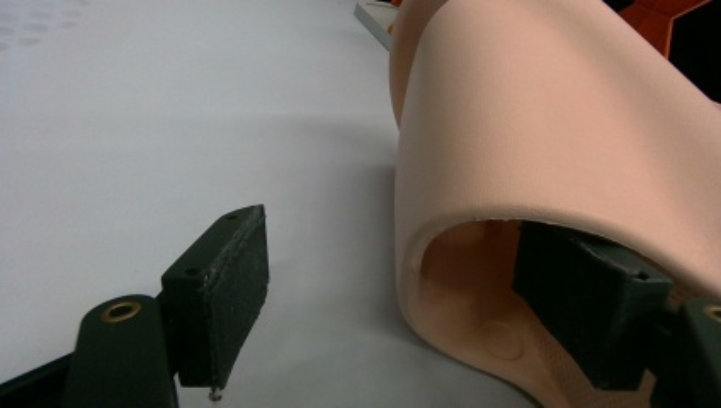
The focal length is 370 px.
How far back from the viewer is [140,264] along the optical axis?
0.422ft

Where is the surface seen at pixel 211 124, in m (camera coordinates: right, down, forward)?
(-0.077, -0.041, 0.192)

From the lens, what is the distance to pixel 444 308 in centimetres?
12.5

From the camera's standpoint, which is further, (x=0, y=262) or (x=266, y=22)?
(x=266, y=22)

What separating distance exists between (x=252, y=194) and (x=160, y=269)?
0.05 meters

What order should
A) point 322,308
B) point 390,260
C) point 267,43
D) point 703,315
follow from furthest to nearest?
1. point 267,43
2. point 390,260
3. point 322,308
4. point 703,315

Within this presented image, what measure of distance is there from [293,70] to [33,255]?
18.7 centimetres

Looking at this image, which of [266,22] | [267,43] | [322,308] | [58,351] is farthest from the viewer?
[266,22]

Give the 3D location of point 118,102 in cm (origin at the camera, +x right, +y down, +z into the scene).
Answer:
(-12.1, -5.1, 18.4)

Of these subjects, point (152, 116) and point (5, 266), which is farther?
point (152, 116)

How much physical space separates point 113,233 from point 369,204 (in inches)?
4.23

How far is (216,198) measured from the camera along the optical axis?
0.520 feet

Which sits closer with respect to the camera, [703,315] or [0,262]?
[703,315]

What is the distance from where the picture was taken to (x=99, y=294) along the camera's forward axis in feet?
0.39

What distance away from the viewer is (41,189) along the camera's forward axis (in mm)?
138

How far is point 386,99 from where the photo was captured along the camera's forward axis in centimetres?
26.7

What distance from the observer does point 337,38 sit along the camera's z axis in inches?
12.69

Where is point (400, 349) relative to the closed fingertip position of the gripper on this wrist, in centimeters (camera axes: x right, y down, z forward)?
(0.5, 4.5, 2.0)

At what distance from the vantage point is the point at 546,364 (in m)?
0.12

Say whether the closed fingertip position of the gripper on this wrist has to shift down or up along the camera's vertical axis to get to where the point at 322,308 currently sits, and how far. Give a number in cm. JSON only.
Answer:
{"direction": "down", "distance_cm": 3.1}

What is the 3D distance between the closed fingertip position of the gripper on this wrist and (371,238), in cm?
5.5

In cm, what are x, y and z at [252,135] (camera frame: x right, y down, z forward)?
(-5.7, -3.7, 19.5)

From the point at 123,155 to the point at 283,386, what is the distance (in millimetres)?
121

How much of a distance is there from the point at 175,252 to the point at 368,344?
0.08 m

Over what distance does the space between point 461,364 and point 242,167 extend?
0.13m

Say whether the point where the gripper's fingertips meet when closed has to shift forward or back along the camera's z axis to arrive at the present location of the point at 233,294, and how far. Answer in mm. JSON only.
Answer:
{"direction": "back", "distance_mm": 37}

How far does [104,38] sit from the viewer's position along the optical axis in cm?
22.0
